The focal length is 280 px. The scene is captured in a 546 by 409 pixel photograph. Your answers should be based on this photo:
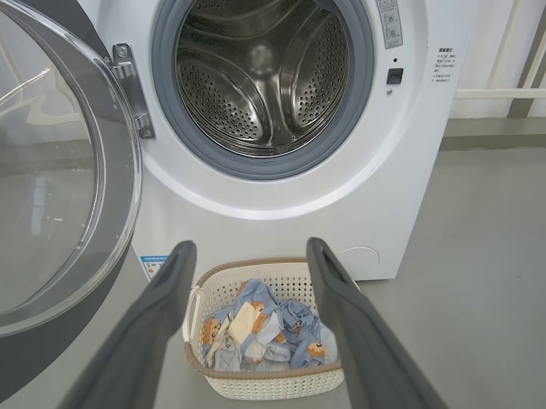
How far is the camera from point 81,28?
0.289 m

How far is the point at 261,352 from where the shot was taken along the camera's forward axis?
48.7 cm

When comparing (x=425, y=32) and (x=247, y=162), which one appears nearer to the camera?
(x=425, y=32)

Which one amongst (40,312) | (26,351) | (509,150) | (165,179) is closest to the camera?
(40,312)

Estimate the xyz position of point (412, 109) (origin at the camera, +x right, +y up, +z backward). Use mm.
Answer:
(214, 147, -437)

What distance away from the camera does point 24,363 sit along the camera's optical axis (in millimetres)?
250

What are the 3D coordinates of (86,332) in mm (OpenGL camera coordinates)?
(-398, -273, -577)

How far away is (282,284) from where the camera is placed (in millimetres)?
594

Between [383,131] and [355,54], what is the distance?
0.134m

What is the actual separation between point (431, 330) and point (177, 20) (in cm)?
69.5

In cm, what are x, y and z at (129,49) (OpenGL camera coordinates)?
(-19.6, 21.4, -36.7)

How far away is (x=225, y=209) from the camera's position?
1.748ft

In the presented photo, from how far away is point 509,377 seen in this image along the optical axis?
489 millimetres

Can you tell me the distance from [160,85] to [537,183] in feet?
4.108

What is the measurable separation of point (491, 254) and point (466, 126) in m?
0.841

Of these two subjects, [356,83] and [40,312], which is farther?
[356,83]

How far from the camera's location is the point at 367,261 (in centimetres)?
62.3

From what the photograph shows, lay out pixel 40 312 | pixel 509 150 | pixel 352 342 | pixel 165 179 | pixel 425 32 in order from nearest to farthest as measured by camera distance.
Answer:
pixel 352 342 → pixel 40 312 → pixel 425 32 → pixel 165 179 → pixel 509 150

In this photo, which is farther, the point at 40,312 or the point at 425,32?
the point at 425,32

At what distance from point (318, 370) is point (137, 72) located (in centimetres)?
48.4

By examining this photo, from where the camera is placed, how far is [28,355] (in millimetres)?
257

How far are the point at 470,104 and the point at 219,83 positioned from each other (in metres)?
1.284

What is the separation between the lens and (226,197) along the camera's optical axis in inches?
20.68
